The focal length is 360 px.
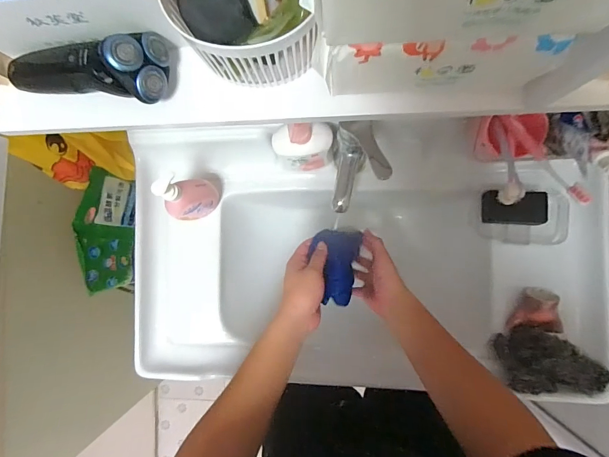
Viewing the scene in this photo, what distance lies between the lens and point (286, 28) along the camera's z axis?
23.4 cm

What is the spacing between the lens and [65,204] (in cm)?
80.5

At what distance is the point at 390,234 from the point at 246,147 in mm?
357

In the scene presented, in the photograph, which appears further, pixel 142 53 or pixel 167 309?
pixel 167 309

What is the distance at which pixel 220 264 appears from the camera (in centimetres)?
68.6

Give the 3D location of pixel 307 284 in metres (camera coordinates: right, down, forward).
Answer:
(0.002, 0.077, 0.497)

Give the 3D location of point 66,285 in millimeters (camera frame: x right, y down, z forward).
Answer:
(-584, 140, 822)

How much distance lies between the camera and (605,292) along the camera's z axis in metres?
0.610

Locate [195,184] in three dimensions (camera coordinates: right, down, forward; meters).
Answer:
(-0.185, -0.074, 0.584)

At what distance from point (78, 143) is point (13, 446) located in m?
0.644

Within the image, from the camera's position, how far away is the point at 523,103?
31.4 centimetres

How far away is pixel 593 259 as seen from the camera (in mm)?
615

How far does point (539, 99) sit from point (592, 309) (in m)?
0.471

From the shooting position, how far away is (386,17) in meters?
0.198

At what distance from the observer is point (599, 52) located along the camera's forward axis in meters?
0.237

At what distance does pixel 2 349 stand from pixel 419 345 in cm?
80.2

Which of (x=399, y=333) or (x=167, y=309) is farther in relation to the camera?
(x=167, y=309)

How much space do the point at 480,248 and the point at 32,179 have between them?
0.914m

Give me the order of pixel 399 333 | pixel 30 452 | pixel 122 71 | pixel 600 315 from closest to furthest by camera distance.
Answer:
pixel 122 71 < pixel 399 333 < pixel 600 315 < pixel 30 452

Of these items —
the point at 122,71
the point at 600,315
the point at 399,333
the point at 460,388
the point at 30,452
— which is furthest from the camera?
the point at 30,452

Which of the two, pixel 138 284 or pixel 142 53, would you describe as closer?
pixel 142 53

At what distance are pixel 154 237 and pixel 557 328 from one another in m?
0.715

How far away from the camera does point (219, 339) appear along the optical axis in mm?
682
